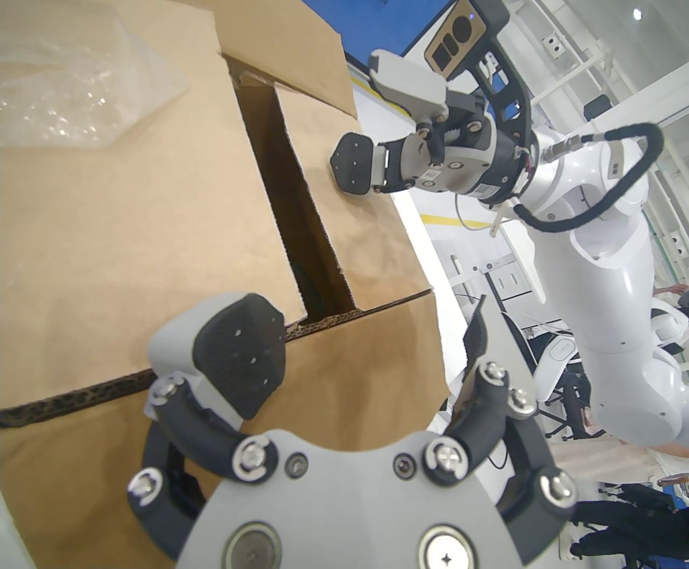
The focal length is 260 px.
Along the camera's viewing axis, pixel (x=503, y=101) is 20.3 cm out.
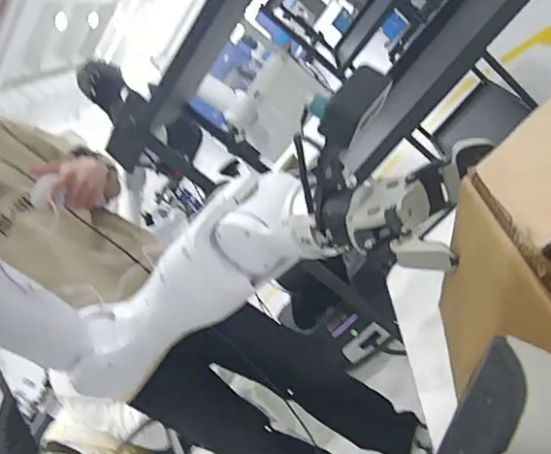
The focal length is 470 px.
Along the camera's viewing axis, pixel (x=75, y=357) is 58.7 cm out.
